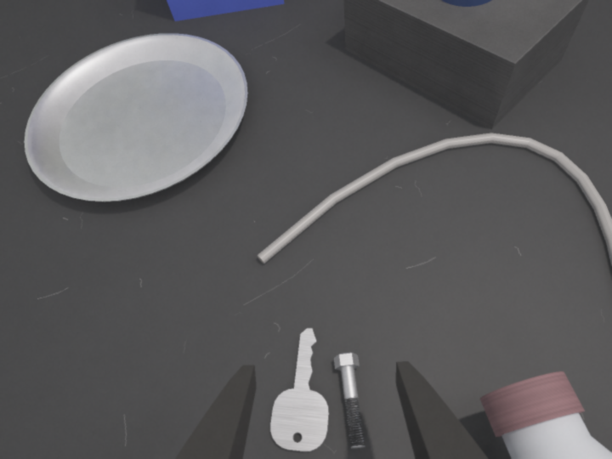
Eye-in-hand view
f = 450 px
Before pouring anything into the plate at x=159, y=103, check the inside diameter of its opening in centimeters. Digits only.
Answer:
14.0
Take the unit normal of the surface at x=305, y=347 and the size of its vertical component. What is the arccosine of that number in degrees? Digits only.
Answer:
0
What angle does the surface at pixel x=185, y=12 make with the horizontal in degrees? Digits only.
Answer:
90
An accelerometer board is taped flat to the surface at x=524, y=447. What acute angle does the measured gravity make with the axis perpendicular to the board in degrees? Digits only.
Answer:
55
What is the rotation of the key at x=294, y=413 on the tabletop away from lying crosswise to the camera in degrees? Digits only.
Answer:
84
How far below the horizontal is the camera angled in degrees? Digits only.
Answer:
59
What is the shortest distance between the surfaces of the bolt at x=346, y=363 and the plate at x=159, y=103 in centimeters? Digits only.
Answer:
12.8
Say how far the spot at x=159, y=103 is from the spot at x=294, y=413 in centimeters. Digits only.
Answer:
21.5
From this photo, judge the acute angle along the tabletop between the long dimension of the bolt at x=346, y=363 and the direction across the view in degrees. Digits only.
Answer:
85
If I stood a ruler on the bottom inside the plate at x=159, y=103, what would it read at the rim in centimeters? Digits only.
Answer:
1.0
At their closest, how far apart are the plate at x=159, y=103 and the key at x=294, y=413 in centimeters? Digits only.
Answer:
10.9
